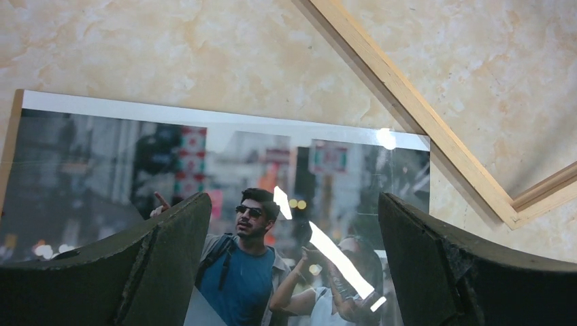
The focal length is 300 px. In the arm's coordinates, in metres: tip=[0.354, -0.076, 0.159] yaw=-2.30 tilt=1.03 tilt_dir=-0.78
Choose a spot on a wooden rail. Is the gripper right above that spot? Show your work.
Wooden rail: pixel (554, 191)
Spot straight below the gripper: (282, 205)
Offset right in the image: about 0.287 m
Offset up in the image: about 0.014 m
Image right, in the arm's axes = (cos(yaw), sin(yaw)) = (cos(-2.30), sin(-2.30)) = (-0.666, -0.746)
Image up, in the arm's axes = (-sin(yaw), cos(yaw)) = (0.746, -0.666)
Move = offset right * image right + offset up * image up = 0.287 * (-0.666, -0.746) + 0.014 * (0.746, -0.666) = (-0.181, -0.223) m
Goal = tip + move = (0.354, -0.076) + (-0.181, -0.223) = (0.173, -0.299) m
Distance to move = sqrt((-0.181)^2 + (-0.223)^2) = 0.287 m
Lined up (within 0.02 m)? 0.287 >= 0.02, so no
